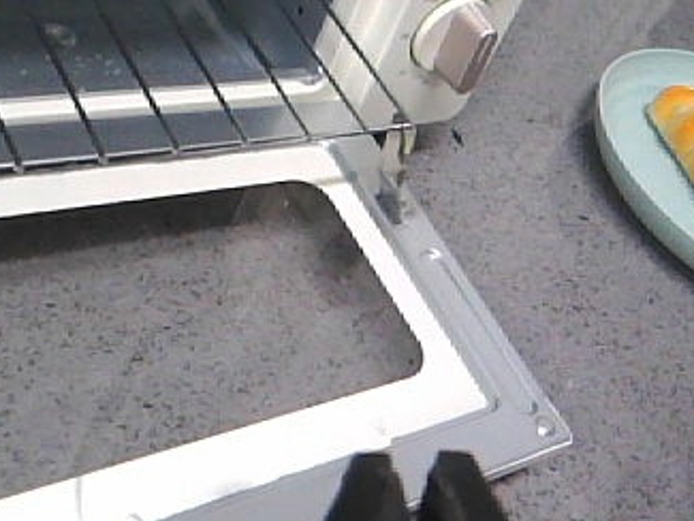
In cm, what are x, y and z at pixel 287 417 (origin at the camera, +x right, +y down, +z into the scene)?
(-1.8, 4.7, 31.8)

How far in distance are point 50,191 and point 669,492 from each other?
239 mm

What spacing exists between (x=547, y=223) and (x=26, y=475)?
0.252 m

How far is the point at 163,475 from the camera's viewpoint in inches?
11.20

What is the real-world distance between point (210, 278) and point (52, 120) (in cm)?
7.5

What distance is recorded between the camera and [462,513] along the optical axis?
0.096 meters

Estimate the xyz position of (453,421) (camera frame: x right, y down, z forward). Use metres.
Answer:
(0.033, 0.050, 0.327)

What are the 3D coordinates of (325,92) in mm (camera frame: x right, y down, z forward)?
(-8, -64, 398)

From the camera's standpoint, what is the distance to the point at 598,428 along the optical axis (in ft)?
1.283

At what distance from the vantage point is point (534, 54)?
56.1 cm

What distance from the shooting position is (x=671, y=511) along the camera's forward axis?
1.228ft

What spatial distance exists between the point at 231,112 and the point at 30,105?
6.8 cm

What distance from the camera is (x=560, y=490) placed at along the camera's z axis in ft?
1.197

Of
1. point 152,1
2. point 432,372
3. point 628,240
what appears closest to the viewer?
point 432,372

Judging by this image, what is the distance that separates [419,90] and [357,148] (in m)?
0.045

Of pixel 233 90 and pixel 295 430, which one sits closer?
pixel 295 430

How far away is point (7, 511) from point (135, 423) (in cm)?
7.0

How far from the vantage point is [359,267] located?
404 mm

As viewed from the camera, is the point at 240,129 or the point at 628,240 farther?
the point at 628,240

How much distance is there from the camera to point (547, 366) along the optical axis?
403 millimetres

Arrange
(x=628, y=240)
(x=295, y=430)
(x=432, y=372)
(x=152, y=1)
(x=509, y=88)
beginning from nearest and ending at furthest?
(x=295, y=430)
(x=432, y=372)
(x=152, y=1)
(x=628, y=240)
(x=509, y=88)

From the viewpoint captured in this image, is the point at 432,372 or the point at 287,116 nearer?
the point at 432,372

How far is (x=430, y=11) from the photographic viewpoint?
391 millimetres
